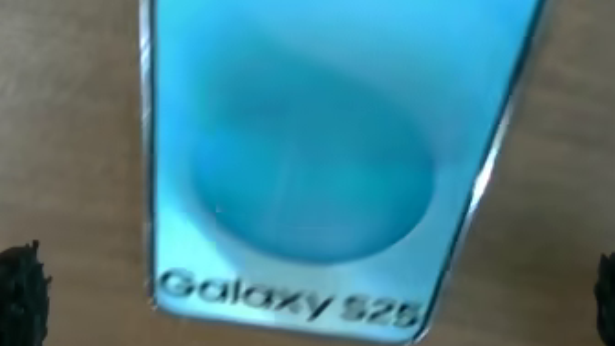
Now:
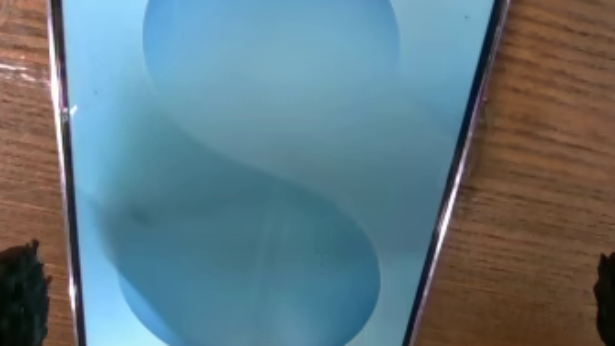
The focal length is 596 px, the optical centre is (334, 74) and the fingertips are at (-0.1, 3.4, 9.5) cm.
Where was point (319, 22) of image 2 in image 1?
out of view
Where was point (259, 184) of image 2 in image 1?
[328, 86]
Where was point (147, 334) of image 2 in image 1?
[212, 225]
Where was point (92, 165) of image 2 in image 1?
[175, 66]
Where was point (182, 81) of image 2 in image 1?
out of view
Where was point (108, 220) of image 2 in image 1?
[185, 117]
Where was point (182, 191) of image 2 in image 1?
[256, 90]
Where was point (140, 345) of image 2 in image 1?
[205, 235]
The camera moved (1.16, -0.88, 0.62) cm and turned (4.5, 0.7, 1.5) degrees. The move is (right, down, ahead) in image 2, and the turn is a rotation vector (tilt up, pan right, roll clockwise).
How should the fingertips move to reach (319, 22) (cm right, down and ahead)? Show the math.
Same point in image 1: out of view, so can't triangulate
Depth ≈ 9.4 cm
Right of the camera = (x - centre x) · depth / focal length = (319 - 334) · 9.4 / 596 = -0.2 cm
Down from the camera = (y - centre y) · depth / focal length = (22 - 74) · 9.4 / 596 = -0.8 cm
From the fingertips = (right, down, depth) - fingertips = (-0.2, -0.8, 9.4) - (-0.1, 3.4, 9.5) = (-0.1, -4.2, -0.1) cm
Would the fingertips close on that exact spot? no
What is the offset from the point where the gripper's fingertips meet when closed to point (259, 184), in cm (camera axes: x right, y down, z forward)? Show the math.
Same point in image 1: (328, 86)
Lens distortion: small
With the camera's turn undone = (328, 86) rotated by (-4.5, -0.7, -1.5) degrees = (322, 133)
Disparity in x = 322 - 259 = 63 px
Pixels from centre = 322 - 334 = -12 px
Depth = (focal length · move right - pixels from centre · move ahead) / disparity = (596 · 1.16 - (-12) · 0.62) / 63 = (691.36 - (-7.44)) / 63 = 698.8 / 63 = 11.1 cm
Right of the camera = (x - centre x) · depth / focal length = (259 - 334) · 11.1 / 596 = -1.4 cm
Down from the camera = (y - centre y) · depth / focal length = (184 - 74) · 11.1 / 596 = 2.0 cm
From the fingertips = (right, down, depth) - fingertips = (-1.4, 2.0, 11.1) - (-0.1, 3.4, 9.5) = (-1.3, -1.4, 1.6) cm
Would the fingertips close on that exact spot? no
